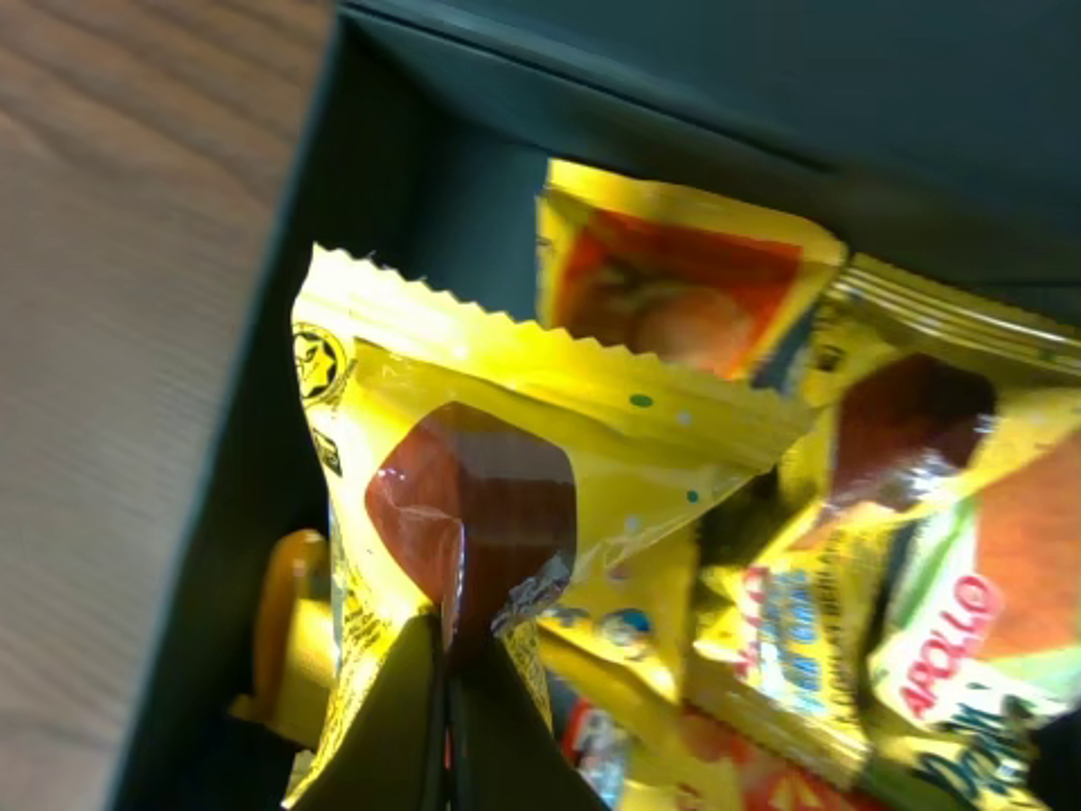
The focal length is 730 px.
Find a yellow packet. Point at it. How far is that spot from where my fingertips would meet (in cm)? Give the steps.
Where the fingertips would meet: at (435, 670), depth ≈ 9.5 cm
Yellow packet: at (685, 271), depth ≈ 14.4 cm
Ahead = object depth - fingertip depth = 14.4 - 9.5 = 4.9 cm
Right of the fingertips ≈ 4.9 cm
Down from the fingertips ≈ -6.1 cm
Total distance = √(ahead² + right² + down²) = √(4.9² + 4.9² + (-6.1)²) = 9.2 cm
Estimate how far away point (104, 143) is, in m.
0.210
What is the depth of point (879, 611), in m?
0.155
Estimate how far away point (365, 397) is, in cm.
8.2
